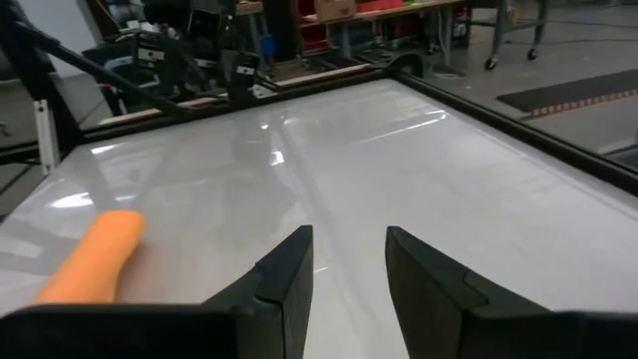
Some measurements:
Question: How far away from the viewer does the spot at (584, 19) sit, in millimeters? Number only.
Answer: 4270

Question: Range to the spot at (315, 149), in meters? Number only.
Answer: 0.518

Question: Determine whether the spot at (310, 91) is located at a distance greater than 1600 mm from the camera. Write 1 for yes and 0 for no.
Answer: 0

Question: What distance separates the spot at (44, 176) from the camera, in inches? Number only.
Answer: 23.0

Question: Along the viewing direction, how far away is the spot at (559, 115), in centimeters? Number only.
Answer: 235.0

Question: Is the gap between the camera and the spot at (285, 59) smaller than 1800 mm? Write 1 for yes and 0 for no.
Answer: 0

